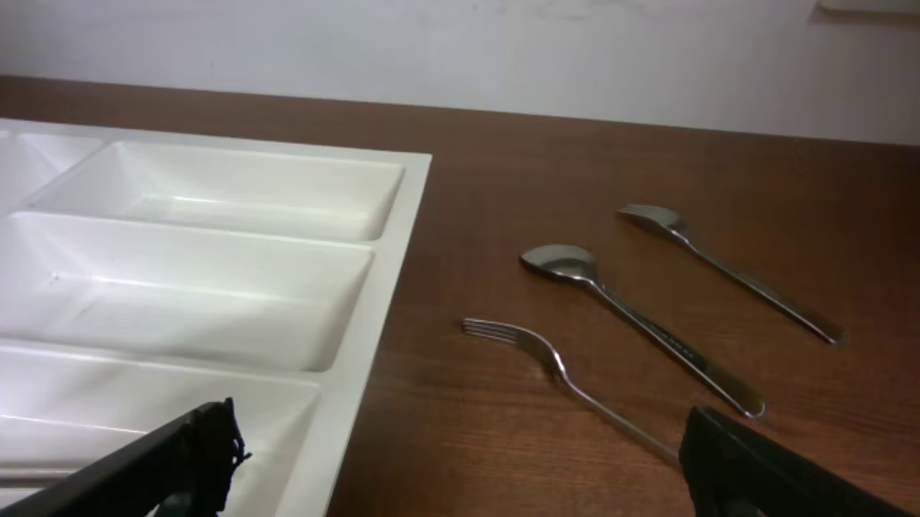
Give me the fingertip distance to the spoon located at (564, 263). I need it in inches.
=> 10.7 in
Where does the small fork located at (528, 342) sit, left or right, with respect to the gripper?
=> right
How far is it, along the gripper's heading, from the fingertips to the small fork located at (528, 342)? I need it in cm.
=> 18.2 cm
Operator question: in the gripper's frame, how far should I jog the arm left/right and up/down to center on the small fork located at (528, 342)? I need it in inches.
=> right by 1.8 in; down by 4.2 in
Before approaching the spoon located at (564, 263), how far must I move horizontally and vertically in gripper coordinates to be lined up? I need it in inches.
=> right by 3.1 in; down by 3.1 in
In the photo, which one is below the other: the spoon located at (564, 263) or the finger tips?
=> the finger tips
